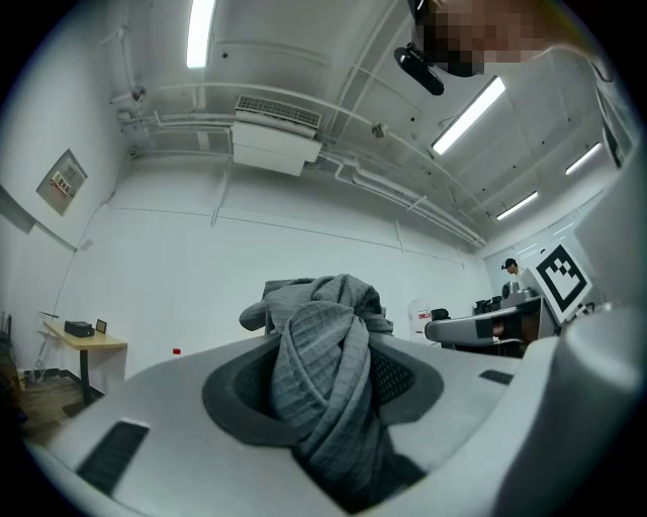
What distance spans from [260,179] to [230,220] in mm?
802

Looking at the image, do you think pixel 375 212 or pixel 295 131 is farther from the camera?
pixel 375 212

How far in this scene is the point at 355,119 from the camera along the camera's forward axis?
1.876m

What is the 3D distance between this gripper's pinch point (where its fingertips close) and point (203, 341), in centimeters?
158.0

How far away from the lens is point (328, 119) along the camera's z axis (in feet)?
5.034

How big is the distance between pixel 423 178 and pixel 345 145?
7.345ft

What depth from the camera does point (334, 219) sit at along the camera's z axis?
210.3 cm

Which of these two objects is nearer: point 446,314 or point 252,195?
point 252,195

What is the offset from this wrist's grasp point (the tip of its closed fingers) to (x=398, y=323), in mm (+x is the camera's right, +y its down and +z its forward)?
(1020, 853, 1755)

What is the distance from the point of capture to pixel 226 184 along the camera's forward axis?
170.0cm

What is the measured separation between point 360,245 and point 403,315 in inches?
46.47

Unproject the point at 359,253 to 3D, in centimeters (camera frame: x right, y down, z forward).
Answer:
(48.5, -4.8, 202.5)

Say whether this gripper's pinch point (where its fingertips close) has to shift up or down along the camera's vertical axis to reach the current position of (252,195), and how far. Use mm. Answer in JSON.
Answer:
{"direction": "up", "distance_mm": 852}

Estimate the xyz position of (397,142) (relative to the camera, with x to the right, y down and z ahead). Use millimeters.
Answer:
(1333, -2063, 2199)

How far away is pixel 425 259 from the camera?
262.0 cm

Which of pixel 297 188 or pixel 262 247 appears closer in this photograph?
pixel 262 247

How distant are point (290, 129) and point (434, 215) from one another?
278.0 centimetres

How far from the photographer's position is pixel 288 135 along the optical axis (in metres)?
1.395

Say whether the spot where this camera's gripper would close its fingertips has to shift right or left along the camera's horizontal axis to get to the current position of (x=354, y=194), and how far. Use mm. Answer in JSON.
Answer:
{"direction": "right", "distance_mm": 526}

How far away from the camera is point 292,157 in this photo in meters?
1.639

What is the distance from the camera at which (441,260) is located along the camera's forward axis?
287.9 cm

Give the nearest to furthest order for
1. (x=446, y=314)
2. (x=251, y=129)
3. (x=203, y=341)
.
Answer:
(x=203, y=341) → (x=251, y=129) → (x=446, y=314)

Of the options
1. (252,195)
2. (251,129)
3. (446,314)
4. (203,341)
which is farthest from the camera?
(446,314)

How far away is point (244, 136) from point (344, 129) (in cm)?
136.9

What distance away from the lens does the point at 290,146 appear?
151.6cm

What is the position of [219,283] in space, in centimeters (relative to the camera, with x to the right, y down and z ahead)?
(-98.3, 24.6, 127.9)

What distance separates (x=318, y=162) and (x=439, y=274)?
9.879 ft
